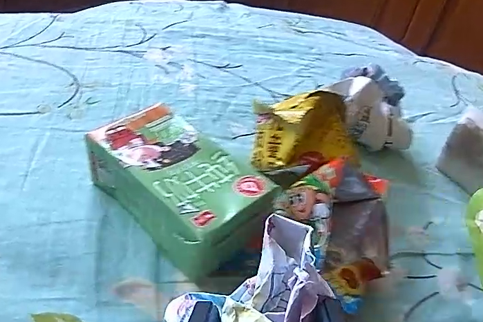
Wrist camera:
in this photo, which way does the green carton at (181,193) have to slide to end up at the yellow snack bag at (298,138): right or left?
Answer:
right
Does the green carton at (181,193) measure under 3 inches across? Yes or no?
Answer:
yes
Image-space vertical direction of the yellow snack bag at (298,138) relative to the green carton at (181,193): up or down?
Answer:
up
